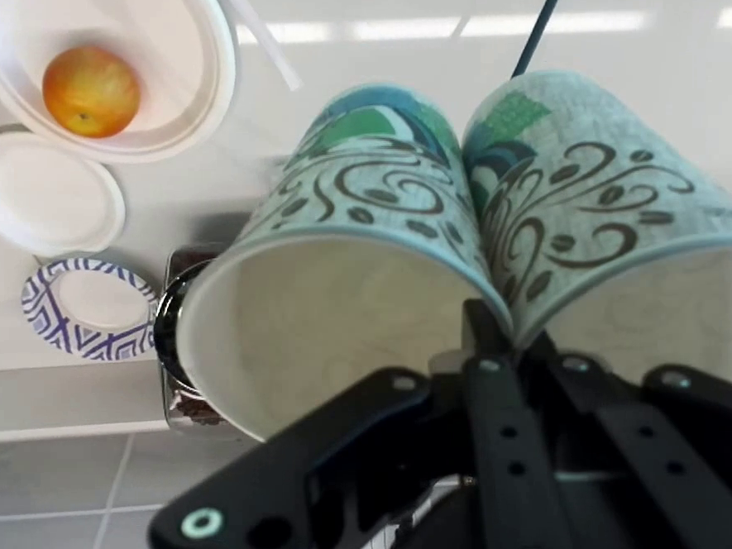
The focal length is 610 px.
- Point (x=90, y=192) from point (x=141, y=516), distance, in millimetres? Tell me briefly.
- The actual distance between point (x=90, y=192) and point (x=141, y=516) is close to 336 mm.
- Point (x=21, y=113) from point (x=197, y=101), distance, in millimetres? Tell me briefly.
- The actual distance between point (x=21, y=113) and point (x=197, y=101) is close to 161 mm.
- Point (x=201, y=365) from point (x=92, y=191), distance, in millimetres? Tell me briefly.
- The actual distance between point (x=201, y=365) and point (x=92, y=191) is close to 557 mm.
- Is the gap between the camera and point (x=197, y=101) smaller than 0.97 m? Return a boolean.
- True
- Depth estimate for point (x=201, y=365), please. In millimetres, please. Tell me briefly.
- Relative to the camera, point (x=201, y=365) sits at a depth of 160 mm.
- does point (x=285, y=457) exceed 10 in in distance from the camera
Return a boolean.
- False
